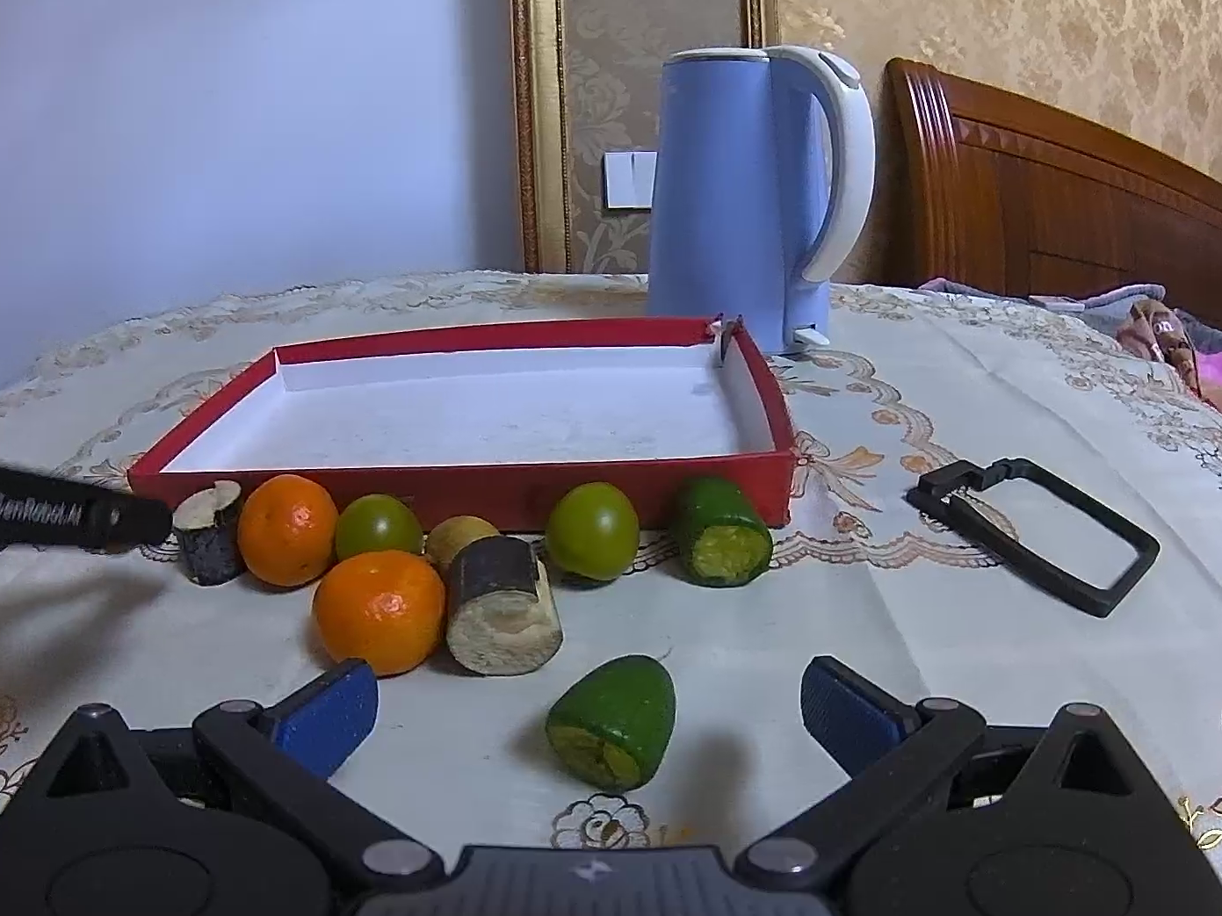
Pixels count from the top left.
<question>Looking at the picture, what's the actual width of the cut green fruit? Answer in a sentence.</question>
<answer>In reality, the cut green fruit is 38 millimetres wide.</answer>
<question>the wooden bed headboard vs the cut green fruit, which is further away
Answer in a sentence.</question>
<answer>Measured from the camera, the farther of the wooden bed headboard and the cut green fruit is the wooden bed headboard.</answer>
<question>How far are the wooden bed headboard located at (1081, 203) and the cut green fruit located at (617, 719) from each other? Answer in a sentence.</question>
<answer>The distance from the wooden bed headboard to the cut green fruit is 1387 millimetres.</answer>
